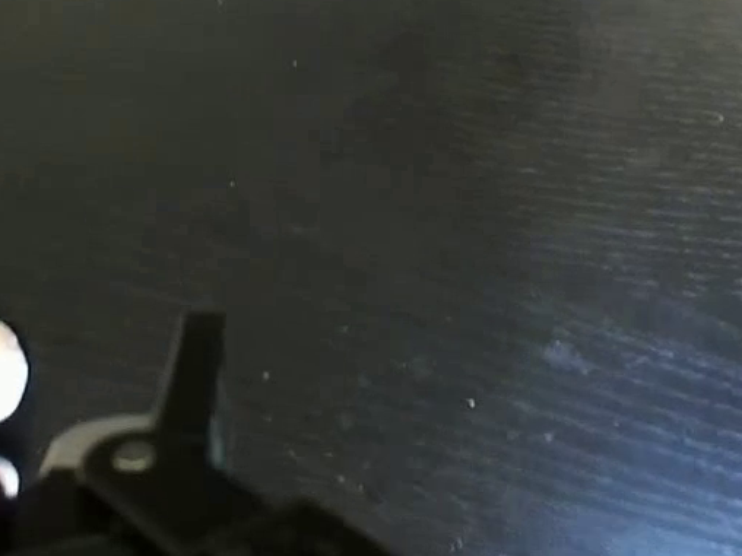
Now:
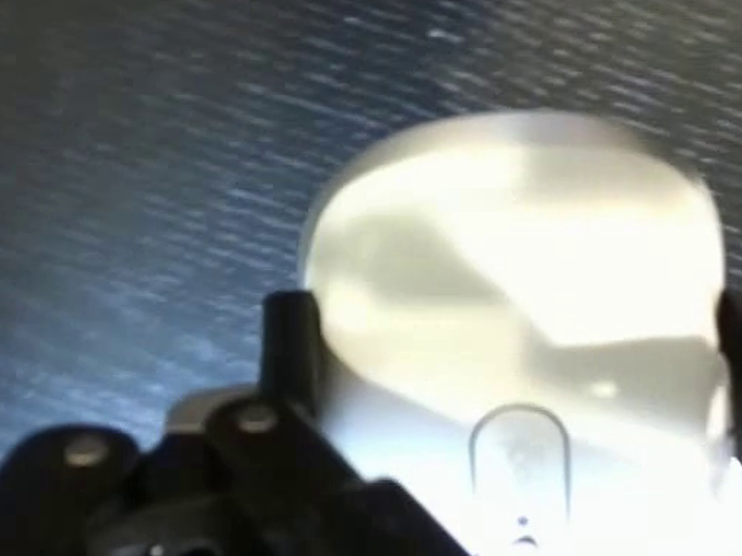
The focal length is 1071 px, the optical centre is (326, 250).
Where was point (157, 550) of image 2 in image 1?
on the gripper
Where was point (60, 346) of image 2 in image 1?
out of view
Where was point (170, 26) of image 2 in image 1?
out of view
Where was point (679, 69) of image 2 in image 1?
out of view
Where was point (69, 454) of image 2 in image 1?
on the gripper
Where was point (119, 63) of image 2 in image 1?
out of view
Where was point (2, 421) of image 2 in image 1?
out of view
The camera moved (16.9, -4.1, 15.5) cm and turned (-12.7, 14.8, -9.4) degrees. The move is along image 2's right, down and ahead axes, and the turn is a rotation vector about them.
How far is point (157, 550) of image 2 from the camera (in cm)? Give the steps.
Same point in image 1: it moves with the camera, so can't triangulate
Depth ≈ 11.4 cm
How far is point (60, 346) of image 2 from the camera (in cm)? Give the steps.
Same point in image 1: out of view, so can't triangulate
Depth ≈ 27.9 cm
